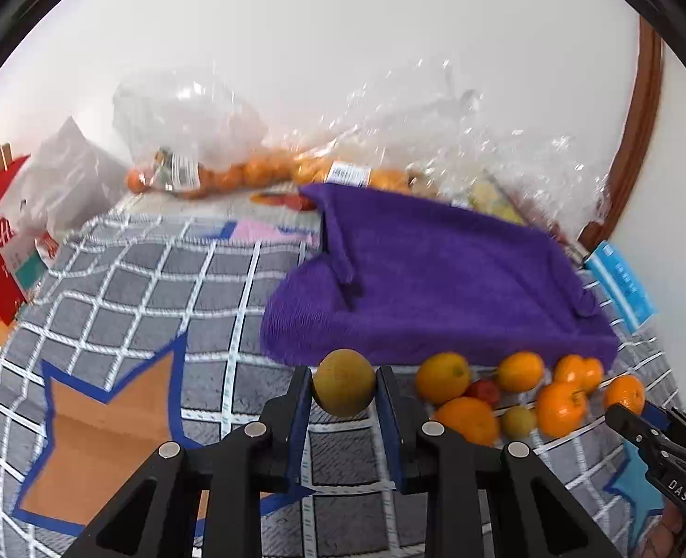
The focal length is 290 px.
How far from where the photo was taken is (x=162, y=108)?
0.630 feet

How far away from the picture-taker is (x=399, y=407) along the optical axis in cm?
8.4

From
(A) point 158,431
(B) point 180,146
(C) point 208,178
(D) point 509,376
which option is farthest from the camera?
(C) point 208,178

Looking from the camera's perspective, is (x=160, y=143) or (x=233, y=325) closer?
(x=233, y=325)

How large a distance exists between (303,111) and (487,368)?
0.41 meters

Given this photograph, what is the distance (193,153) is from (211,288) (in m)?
0.16

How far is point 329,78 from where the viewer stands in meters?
0.36

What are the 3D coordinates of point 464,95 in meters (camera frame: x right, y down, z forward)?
(0.198, -0.306, 0.372)

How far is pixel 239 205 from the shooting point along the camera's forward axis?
31.0cm

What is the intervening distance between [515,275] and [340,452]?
0.28 metres

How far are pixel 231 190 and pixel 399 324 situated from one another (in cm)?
28.4

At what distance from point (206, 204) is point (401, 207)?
0.23m

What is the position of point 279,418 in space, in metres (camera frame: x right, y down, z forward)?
(-0.020, 0.043, 0.080)

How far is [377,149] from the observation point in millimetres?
368

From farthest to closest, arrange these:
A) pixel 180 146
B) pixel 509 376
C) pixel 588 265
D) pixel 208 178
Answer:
pixel 588 265 → pixel 208 178 → pixel 180 146 → pixel 509 376

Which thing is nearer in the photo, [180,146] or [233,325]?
[233,325]

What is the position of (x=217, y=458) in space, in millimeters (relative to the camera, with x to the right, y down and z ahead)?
(-32, 45, 58)

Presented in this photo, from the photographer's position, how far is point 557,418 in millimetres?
139

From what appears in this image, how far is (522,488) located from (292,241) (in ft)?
0.83

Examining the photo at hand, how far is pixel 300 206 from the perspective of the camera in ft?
1.09

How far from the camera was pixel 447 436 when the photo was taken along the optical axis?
6.9cm

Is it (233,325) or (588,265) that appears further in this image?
(588,265)

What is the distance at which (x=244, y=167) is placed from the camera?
0.34 metres
